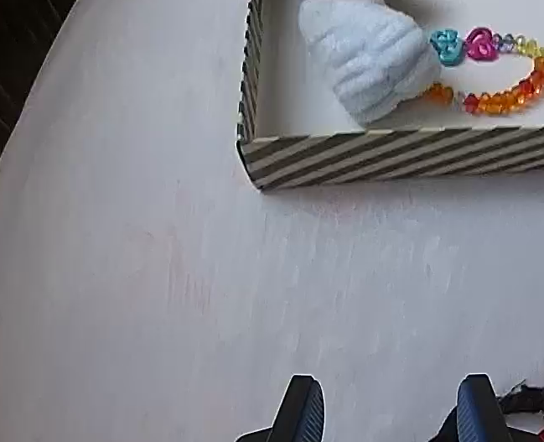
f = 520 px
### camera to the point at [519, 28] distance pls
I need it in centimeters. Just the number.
25.9

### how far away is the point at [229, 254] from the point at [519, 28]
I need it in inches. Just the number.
8.1

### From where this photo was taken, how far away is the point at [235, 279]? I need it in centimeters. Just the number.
21.7

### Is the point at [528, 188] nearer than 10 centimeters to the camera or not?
nope

